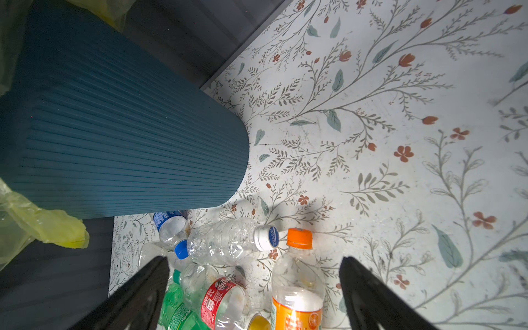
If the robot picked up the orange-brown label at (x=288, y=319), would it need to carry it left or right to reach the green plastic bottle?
left
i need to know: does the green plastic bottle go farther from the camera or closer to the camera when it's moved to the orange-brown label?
closer
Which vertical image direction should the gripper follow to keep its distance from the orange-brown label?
up
